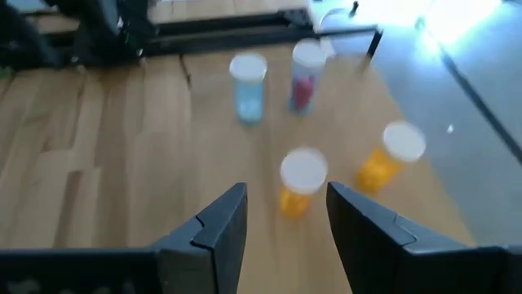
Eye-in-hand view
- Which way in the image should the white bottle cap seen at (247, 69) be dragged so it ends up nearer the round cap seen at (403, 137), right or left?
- Right
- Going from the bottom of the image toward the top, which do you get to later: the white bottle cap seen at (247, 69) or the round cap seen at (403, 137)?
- The white bottle cap
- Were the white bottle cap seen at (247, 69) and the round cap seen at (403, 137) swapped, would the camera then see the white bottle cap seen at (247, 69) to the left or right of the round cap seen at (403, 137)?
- Right
